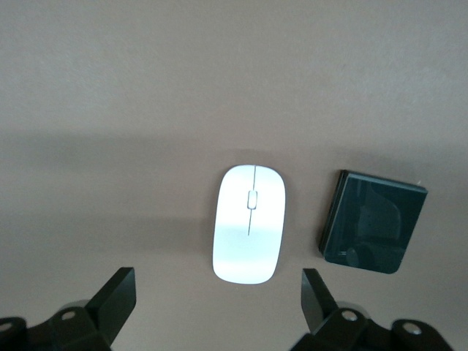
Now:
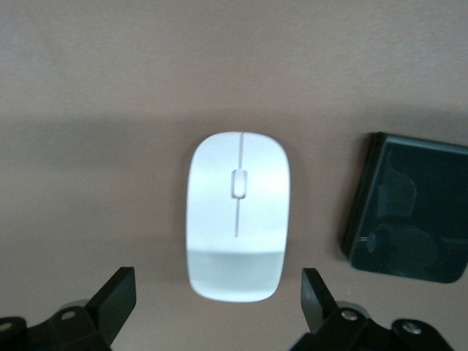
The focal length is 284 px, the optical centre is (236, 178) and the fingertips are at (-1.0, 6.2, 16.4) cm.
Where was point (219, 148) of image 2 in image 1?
[240, 174]
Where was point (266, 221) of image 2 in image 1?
[269, 226]
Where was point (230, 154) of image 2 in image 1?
[247, 179]
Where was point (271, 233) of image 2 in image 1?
[272, 234]
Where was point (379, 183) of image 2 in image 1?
[343, 204]
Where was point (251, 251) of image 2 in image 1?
[258, 246]
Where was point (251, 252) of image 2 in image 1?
[258, 247]
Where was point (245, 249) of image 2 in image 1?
[253, 244]
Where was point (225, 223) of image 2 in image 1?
[241, 225]
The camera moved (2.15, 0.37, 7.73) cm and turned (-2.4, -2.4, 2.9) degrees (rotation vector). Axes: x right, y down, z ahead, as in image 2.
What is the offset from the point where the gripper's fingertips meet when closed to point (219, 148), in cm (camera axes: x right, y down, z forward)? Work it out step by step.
Match in image 1: (240, 174)
Lens distortion: small
With the camera's turn undone = (240, 174) rotated by (2.4, 2.4, -2.9) degrees = (251, 162)
Shift in x = 251 - 219 = 32 px
Pixels from centre = 251 - 236 = 15 px
Depth = (focal length * move right - pixels from centre * move ahead) / shift = (284 * 2.15 - 15 * 7.73) / 32 = (610.6 - 115.95) / 32 = 494.65 / 32 = 15.5 cm
Right of the camera = (x - centre x) * depth / focal length = (219 - 236) * 15.5 / 284 = -0.9 cm
Down from the camera = (y - centre y) * depth / focal length = (148 - 178) * 15.5 / 284 = -1.6 cm
From the fingertips = (right, down, depth) - fingertips = (-0.9, -1.6, 15.5) - (-1.0, 6.2, 16.4) = (0.1, -7.8, -0.9) cm
Between the fingers? no
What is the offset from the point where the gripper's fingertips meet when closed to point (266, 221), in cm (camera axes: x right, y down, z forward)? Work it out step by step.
Match in image 1: (269, 226)
Lens distortion: small
With the camera's turn undone = (269, 226) rotated by (2.4, 2.4, -2.9) degrees = (283, 212)
Shift in x = 283 - 266 = 17 px
Pixels from centre = 283 - 236 = 47 px
Depth = (focal length * move right - pixels from centre * move ahead) / shift = (284 * 2.15 - 47 * 7.73) / 17 = (610.6 - 363.31) / 17 = 247.29 / 17 = 14.5 cm
Right of the camera = (x - centre x) * depth / focal length = (266 - 236) * 14.5 / 284 = 1.5 cm
Down from the camera = (y - centre y) * depth / focal length = (221 - 178) * 14.5 / 284 = 2.2 cm
From the fingertips = (right, down, depth) - fingertips = (1.5, 2.2, 14.5) - (-1.0, 6.2, 16.4) = (2.5, -4.0, -1.9) cm
Between the fingers? no
